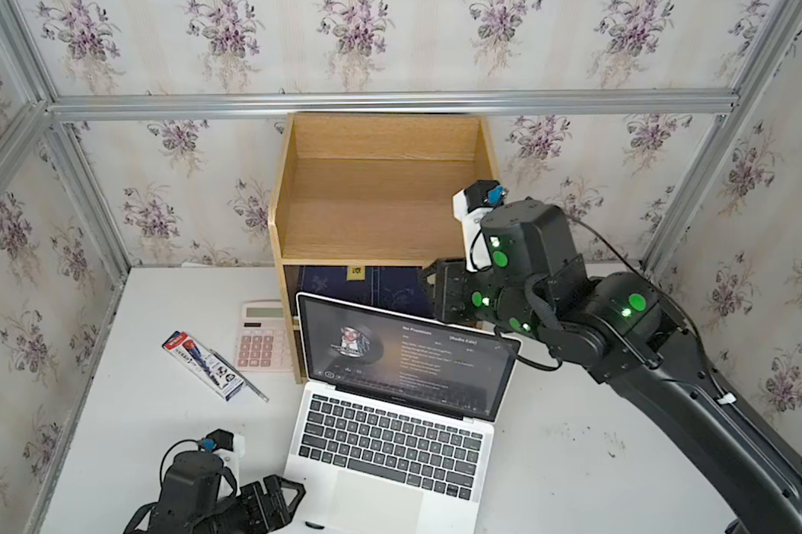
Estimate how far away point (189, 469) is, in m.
0.615
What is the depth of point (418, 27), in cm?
90.2
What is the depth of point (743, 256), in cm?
101.0
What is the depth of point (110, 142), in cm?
104.9
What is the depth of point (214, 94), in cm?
97.7
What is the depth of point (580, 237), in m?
1.232
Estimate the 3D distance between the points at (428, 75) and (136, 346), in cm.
75.0
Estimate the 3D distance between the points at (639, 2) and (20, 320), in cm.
112.4
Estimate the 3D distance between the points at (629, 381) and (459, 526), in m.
0.475
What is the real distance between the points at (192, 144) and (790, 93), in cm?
102.2
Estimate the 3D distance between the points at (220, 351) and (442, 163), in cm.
54.4
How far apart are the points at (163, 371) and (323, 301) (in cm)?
48.0
